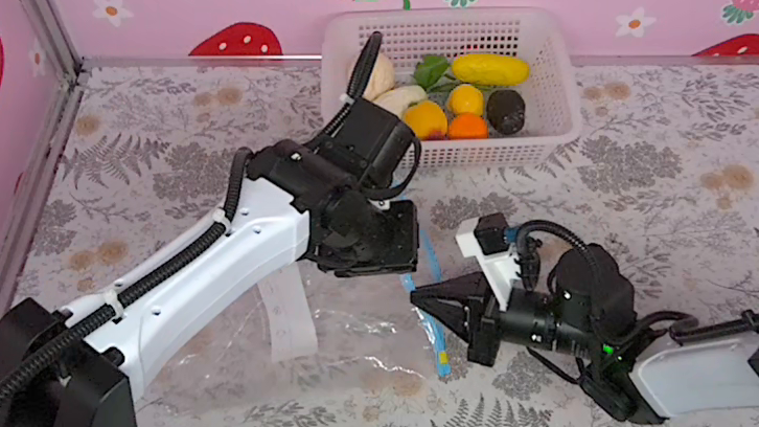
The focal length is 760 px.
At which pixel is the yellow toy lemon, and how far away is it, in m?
(465, 100), 1.136 m
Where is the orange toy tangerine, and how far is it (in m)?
(465, 125), 1.108 m
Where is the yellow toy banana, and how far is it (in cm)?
(481, 69), 116.8 cm
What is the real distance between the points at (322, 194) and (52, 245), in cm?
61.0
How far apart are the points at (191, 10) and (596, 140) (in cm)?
65.4
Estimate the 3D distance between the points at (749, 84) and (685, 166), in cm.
21.9
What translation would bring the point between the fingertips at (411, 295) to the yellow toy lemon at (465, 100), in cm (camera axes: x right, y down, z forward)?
8.8, -22.5, 30.7
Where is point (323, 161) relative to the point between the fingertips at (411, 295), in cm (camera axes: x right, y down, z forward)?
-7.6, -15.3, -21.9
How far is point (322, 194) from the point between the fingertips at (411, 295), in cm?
28.8
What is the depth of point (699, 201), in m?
1.070
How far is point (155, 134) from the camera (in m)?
1.155
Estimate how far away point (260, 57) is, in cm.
128.2
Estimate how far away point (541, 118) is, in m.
1.119
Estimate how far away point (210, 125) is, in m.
1.162
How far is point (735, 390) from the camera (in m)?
0.585
